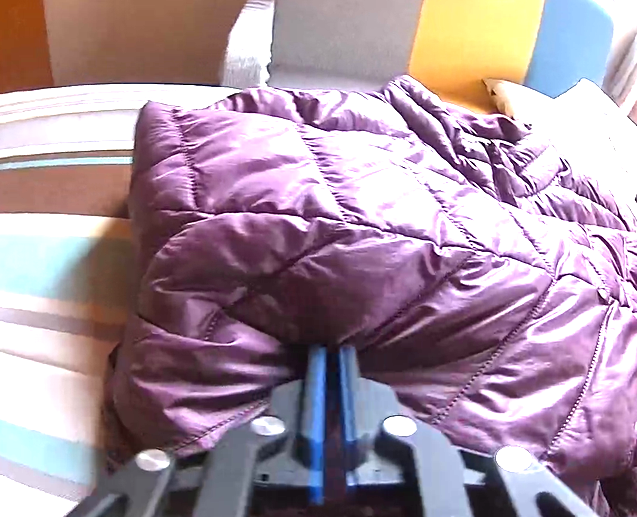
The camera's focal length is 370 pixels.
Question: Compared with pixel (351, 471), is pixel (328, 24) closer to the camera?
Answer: no

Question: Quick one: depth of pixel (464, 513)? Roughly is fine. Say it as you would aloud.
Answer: two inches

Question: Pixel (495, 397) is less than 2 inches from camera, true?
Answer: no

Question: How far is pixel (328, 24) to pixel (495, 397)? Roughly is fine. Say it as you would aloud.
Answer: thirty-five inches

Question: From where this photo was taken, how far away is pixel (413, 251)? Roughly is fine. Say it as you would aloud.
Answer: five inches

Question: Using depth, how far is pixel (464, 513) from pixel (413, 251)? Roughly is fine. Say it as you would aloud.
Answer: three inches

